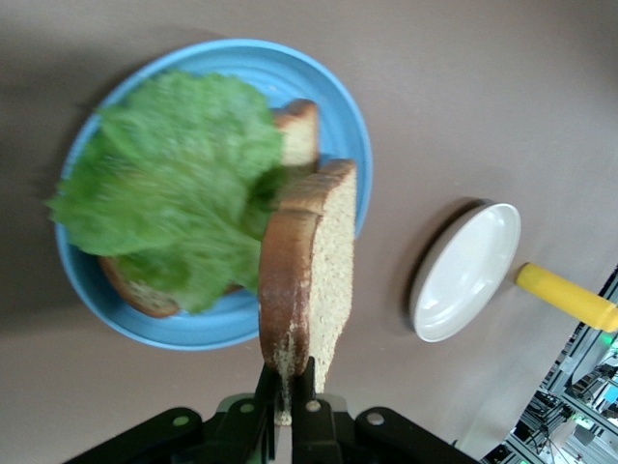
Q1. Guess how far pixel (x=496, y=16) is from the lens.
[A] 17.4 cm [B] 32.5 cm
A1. B

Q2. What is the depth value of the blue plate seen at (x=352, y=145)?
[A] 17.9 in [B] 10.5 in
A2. B

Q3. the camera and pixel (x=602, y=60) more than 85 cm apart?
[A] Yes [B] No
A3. B

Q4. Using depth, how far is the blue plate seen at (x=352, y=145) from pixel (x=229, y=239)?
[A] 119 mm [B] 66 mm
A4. A

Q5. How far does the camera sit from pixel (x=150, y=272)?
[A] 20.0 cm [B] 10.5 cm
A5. A

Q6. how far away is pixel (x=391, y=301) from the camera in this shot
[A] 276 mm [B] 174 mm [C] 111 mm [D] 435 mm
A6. D

